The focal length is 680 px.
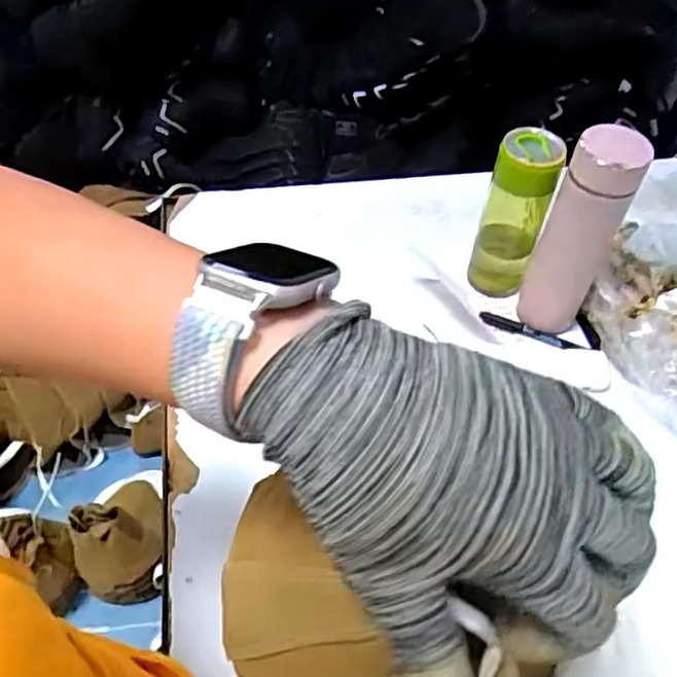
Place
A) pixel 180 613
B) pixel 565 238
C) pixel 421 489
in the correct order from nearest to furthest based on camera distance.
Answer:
pixel 421 489, pixel 180 613, pixel 565 238

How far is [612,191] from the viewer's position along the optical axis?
0.607m

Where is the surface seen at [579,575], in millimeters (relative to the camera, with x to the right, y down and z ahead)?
(77, 76, 216)

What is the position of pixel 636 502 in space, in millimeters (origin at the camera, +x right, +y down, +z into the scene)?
(107, 59, 242)

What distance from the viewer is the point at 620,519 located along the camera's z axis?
226 mm

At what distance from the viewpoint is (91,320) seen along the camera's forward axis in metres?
0.237

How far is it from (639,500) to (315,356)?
0.130 m

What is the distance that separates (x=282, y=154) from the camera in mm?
1476

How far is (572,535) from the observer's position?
0.215m

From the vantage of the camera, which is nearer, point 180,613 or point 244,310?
point 244,310

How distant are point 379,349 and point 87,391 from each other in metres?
1.388

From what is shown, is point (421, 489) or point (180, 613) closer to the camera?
point (421, 489)

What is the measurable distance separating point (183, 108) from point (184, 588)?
126.7cm

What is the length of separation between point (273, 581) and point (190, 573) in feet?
0.933

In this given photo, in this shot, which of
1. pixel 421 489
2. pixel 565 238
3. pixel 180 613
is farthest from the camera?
pixel 565 238

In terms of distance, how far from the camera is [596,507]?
0.736 ft

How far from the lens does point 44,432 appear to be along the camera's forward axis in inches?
59.08

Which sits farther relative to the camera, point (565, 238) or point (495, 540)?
point (565, 238)

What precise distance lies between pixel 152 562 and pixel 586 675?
35.32 inches

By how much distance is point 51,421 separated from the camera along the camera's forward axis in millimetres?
1495

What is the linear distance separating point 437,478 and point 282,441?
49 millimetres

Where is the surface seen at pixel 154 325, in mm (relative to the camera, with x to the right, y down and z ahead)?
(-60, -4, 223)

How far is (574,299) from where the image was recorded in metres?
0.754
